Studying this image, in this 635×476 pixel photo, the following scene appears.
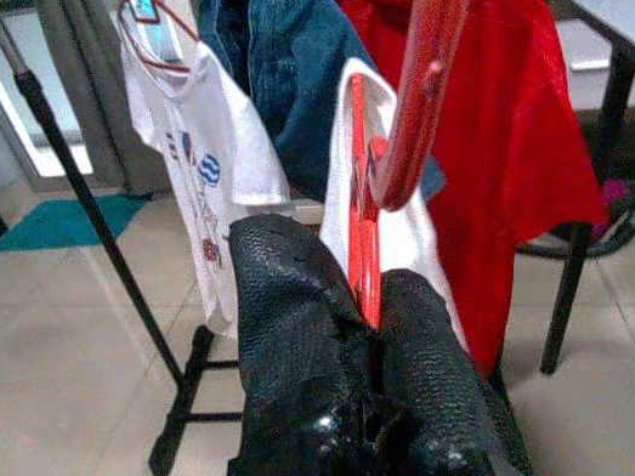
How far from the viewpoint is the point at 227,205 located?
2.161ft

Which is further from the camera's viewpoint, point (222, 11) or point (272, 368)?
point (222, 11)

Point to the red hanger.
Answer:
[415,86]

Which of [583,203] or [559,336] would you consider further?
[559,336]

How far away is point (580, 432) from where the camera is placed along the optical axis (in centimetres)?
85.5

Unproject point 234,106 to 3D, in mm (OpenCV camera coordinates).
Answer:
(-93, -147, 550)

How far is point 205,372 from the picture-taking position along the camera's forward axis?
1.064m

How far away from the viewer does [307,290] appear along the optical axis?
0.253 ft

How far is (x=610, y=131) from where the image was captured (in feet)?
2.078

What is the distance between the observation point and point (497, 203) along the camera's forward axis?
57.4 cm

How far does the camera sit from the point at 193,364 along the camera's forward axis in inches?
40.63

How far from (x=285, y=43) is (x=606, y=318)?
89.1cm

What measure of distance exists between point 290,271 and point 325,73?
486 millimetres

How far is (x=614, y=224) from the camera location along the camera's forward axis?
1.194 m

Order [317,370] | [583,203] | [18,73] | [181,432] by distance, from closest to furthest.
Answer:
[317,370] → [583,203] → [18,73] → [181,432]

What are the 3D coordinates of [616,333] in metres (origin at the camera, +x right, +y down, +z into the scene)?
(0.605, 0.194, 0.995)

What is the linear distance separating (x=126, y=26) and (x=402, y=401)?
0.754 m

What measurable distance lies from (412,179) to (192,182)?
2.285 feet
